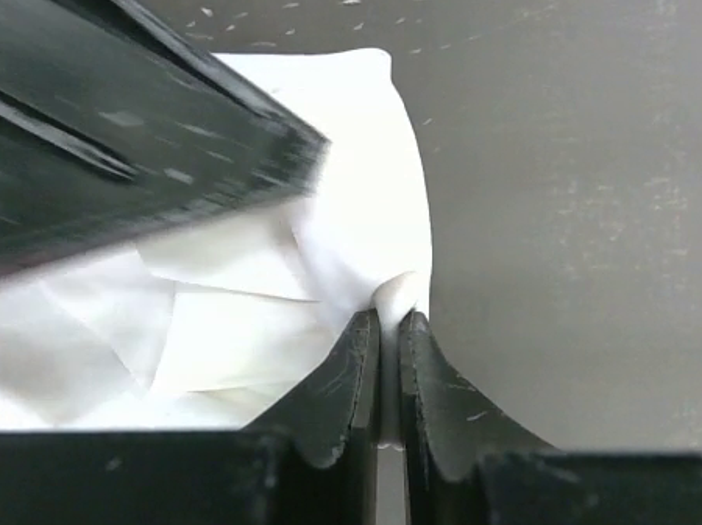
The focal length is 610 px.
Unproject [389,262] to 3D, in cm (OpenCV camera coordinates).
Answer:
(0.9, 0.0, 14.8)

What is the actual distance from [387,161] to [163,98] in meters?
0.064

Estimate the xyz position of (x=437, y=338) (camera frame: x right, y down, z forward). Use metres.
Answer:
(0.023, 0.020, 0.158)

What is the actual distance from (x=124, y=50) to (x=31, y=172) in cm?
2.3

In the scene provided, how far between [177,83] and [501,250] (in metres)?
0.088

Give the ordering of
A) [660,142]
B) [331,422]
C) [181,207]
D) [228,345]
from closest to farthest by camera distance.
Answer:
[331,422], [181,207], [660,142], [228,345]

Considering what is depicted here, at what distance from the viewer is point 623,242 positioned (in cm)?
14.5

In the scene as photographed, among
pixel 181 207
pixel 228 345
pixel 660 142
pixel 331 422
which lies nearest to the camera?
pixel 331 422

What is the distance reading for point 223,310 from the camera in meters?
0.165

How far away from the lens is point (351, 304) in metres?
0.152

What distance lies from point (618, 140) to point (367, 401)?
93 mm

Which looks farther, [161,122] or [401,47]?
[401,47]

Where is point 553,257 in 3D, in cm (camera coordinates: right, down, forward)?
(5.0, -0.1, 14.9)

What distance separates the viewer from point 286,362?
0.165 meters

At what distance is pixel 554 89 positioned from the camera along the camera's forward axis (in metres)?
0.142

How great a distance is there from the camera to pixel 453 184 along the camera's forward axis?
15.1 cm

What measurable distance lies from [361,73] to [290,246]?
46mm

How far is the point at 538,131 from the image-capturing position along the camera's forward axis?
145 mm

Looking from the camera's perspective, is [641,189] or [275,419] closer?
[275,419]

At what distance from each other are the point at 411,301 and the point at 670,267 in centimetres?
6.4

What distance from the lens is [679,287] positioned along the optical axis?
14.3 centimetres

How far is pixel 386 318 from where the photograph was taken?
0.473ft

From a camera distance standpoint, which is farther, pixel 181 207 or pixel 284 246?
pixel 284 246
